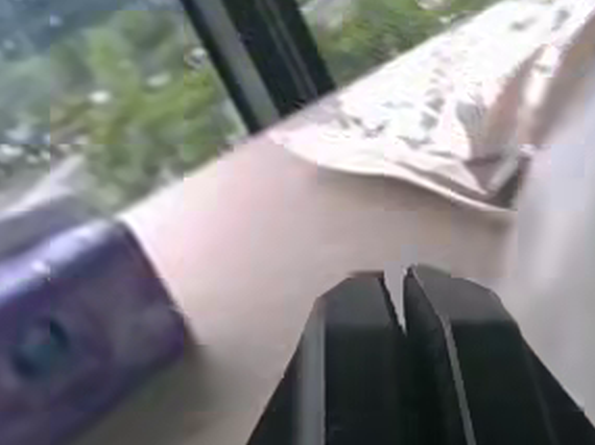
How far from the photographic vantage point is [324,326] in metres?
0.08

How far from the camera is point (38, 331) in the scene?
32.2cm

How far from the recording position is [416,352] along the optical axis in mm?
79

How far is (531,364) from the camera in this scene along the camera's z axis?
0.236 ft

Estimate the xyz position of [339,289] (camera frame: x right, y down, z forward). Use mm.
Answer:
(4, 7, 87)

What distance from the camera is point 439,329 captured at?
2.99 inches

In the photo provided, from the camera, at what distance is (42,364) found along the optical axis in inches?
12.83

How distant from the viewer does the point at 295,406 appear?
0.232 feet

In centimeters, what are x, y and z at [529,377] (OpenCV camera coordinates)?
(2.0, 1.3, 7.0)

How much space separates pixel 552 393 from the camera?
0.231 feet

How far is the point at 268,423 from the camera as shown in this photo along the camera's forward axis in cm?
7.1

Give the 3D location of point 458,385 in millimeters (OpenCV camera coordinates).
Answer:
(14, 14, 69)
